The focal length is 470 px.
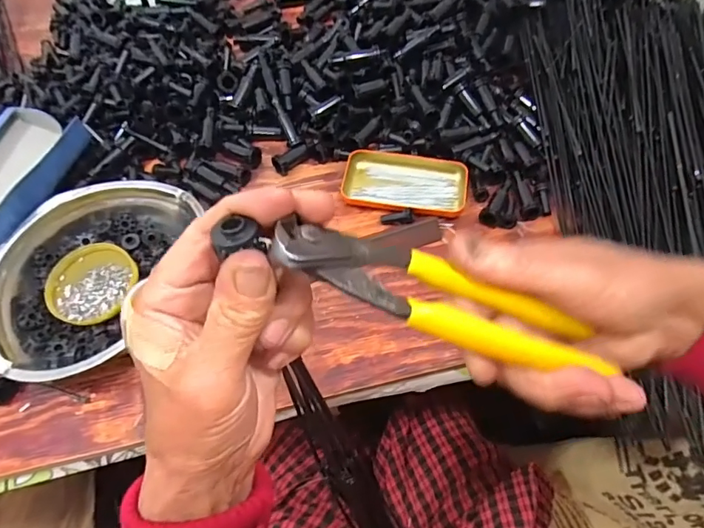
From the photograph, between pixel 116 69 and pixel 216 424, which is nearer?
pixel 216 424

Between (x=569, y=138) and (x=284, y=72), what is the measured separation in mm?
378

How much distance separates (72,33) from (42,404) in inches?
21.49

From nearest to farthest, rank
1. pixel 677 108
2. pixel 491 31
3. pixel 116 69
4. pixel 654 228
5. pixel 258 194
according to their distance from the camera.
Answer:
1. pixel 258 194
2. pixel 654 228
3. pixel 677 108
4. pixel 116 69
5. pixel 491 31

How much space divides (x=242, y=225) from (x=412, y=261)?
0.241 feet

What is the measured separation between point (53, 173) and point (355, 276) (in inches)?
18.32

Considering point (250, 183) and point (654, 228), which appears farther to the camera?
point (250, 183)

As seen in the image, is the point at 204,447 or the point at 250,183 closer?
the point at 204,447

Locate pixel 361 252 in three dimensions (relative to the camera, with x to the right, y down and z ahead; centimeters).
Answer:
(0.4, -0.5, 19.7)

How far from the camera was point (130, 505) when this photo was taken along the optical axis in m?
0.22

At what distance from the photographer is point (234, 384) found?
18.9cm

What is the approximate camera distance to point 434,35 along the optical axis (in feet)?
2.07

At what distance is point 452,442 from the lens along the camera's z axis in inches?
24.32

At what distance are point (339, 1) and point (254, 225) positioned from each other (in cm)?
71.1

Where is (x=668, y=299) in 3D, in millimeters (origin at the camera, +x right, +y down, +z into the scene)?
(148, 17, 212)

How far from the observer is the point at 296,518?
57.2 centimetres

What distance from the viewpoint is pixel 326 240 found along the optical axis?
0.626 ft

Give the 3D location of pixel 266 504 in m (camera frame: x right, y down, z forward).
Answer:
(-0.043, 0.122, 0.243)

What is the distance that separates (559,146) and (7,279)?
0.62m

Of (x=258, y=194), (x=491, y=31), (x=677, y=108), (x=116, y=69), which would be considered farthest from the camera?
(x=491, y=31)

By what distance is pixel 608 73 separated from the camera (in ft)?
1.99

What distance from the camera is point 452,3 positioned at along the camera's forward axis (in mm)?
661

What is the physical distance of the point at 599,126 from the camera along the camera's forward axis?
57.1cm
